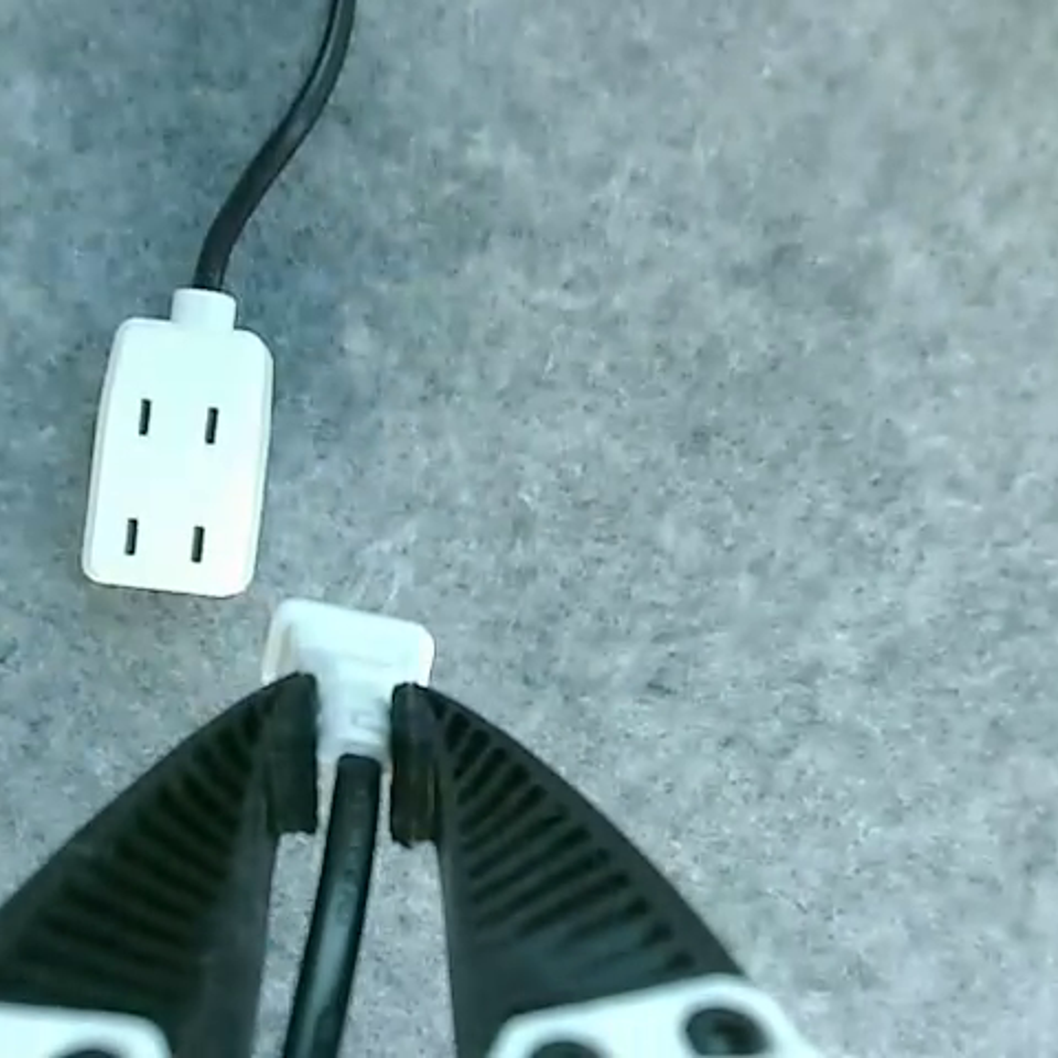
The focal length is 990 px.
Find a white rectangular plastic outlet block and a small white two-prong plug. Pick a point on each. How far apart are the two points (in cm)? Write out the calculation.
White rectangular plastic outlet block: pixel (177, 457), depth ≈ 18.6 cm
Small white two-prong plug: pixel (351, 668), depth ≈ 14.0 cm
Difference across the image ≈ 4.9 cm
Depth difference = 18.6 - 14.0 = 4.6 cm
Straight-line distance = sqrt(difference across the image^2 + depth difference^2) = sqrt(4.9^2 + 4.6^2) = 6.7 cm
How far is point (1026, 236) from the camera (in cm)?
21.5
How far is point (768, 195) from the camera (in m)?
0.211
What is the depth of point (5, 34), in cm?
20.0
